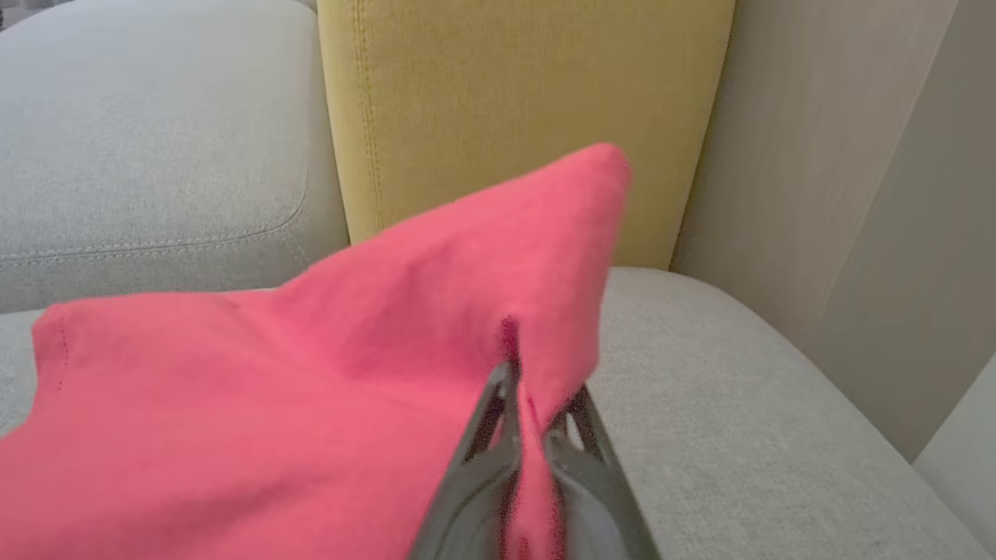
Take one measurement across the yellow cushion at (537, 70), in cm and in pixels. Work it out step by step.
Real size ≈ 30.1 cm
Edges: (325, 70), (719, 70)
Size in the image = 719 - 325 = 394 px
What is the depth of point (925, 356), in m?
0.495
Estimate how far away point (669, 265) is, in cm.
57.2
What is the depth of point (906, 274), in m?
0.419
